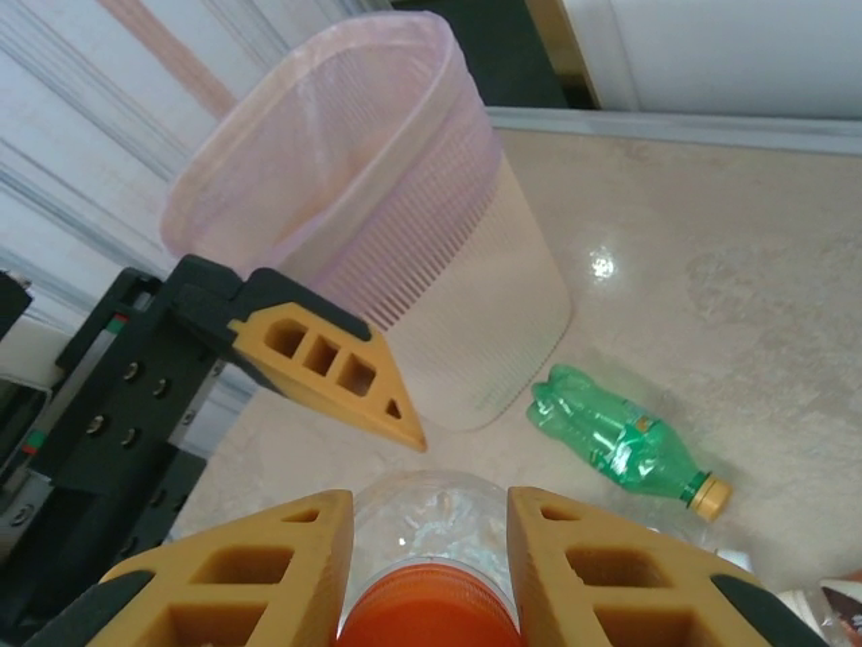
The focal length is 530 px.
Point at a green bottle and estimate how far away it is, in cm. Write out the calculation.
Pixel: (626, 437)
Edges: (607, 477), (648, 416)
Apparent size = sqrt((648 - 607)^2 + (477 - 416)^2) = 73 px
Actual size: about 5.7 cm
Depth = focal length * actual size / apparent size = 530 * 5.7 / 73 = 41.4 cm
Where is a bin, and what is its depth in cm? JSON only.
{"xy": [365, 229], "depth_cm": 30.5}
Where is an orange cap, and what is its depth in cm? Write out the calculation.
Pixel: (428, 613)
Edges: (357, 605), (503, 605)
Apparent size = 503 - 357 = 146 px
Actual size: about 2.1 cm
Depth = focal length * actual size / apparent size = 530 * 2.1 / 146 = 7.6 cm
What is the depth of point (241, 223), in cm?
49.1
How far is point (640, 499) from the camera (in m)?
0.420
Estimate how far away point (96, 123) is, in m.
0.590
